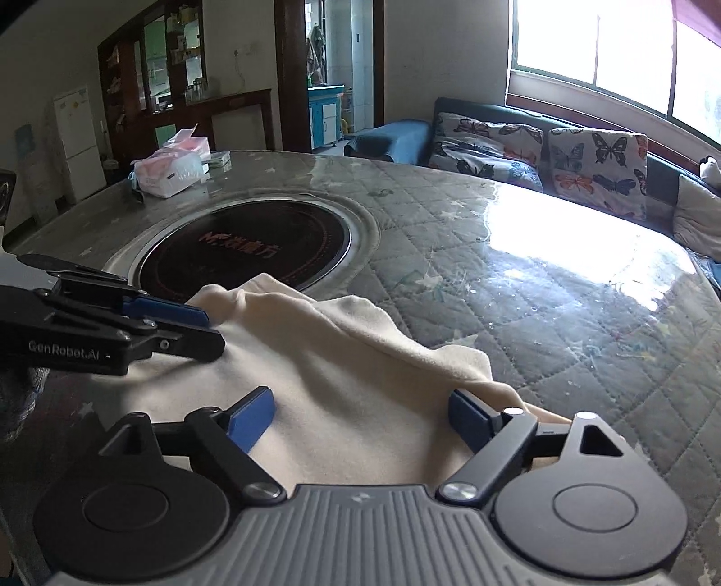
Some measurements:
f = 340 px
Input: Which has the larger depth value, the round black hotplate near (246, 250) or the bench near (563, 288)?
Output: the round black hotplate
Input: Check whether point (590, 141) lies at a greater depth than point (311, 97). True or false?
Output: false
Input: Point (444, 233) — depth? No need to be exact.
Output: 34 centimeters
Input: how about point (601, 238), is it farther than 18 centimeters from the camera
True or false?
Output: true
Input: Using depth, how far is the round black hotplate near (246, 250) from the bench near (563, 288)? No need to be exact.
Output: 31 centimeters
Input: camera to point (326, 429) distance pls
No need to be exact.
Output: 15 centimeters
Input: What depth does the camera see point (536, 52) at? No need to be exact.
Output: 167 centimeters
